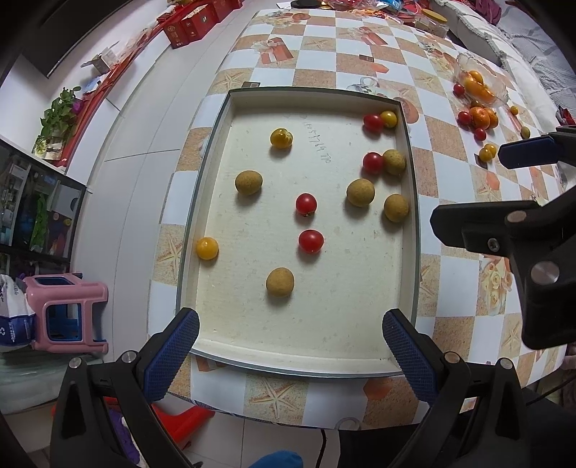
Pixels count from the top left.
The camera depth at the point at <294, 253> is 20.8 centimetres.
The shallow cream tray near <411, 201> has a depth from the camera of 18.7 centimetres.
The distance between the camera and the point at <377, 299> comes out to 19.7 centimetres.
In the real scene, the shallow cream tray near <411, 201> and the point at <303, 80> are separated by 22.8 centimetres, point to point.
By my estimate, the point at <121, 239> is 86.7 centimetres from the camera.
